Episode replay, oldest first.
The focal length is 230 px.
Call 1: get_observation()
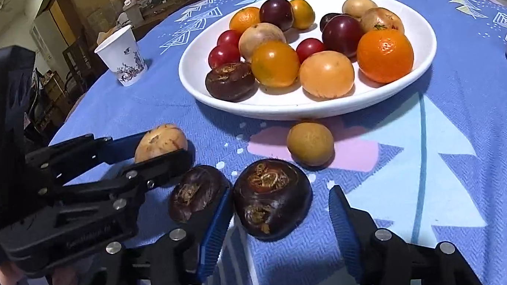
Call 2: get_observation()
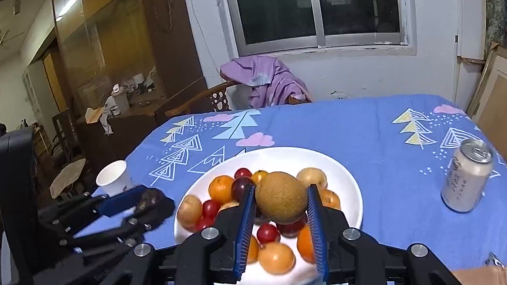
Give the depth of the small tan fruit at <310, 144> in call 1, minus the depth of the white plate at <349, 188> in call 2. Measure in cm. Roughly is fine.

-17

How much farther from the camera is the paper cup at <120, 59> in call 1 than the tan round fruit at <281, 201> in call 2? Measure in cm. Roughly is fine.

16

